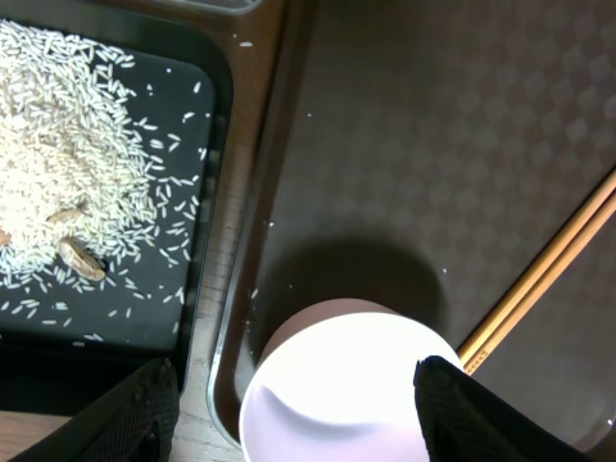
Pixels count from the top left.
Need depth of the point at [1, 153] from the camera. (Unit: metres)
Roughly 0.19 metres.
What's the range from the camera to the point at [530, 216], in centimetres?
25 centimetres, roughly.
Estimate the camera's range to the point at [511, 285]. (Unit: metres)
The camera is 0.26 metres from the point at [511, 285].
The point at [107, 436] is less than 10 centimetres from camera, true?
yes
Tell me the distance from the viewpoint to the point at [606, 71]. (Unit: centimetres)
Approximately 24 centimetres.
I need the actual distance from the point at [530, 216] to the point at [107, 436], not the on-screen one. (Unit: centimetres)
Around 25 centimetres, point to point.
